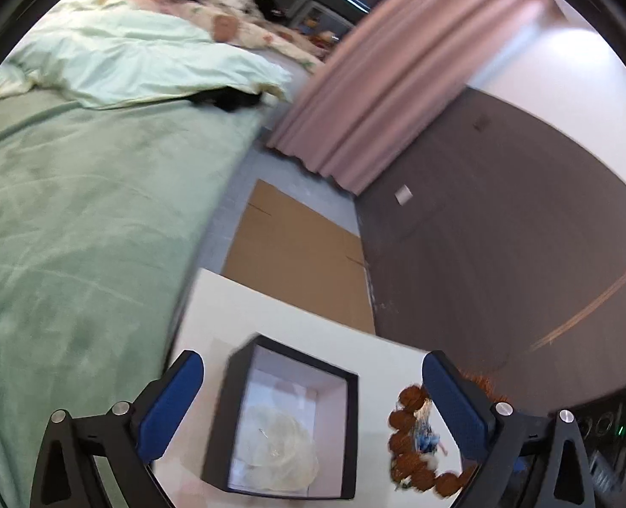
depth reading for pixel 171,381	7.5 centimetres
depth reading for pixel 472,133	106.0 centimetres
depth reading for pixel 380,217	144.3 centimetres
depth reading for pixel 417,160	136.4 centimetres
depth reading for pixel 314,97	126.7 centimetres
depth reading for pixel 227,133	47.1 centimetres
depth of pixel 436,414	32.2 centimetres
